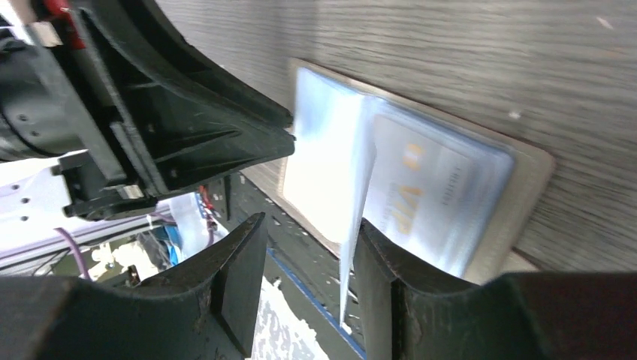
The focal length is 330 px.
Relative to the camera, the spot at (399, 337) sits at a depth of seven centimetres.
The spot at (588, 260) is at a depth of eleven centimetres.
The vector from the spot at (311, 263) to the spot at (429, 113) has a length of seventeen centimetres.
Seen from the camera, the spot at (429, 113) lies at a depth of fourteen centimetres.
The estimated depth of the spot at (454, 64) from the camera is thirteen centimetres.
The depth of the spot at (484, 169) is thirteen centimetres.
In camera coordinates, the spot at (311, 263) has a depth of twenty-seven centimetres.
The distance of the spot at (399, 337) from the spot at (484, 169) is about nine centimetres.
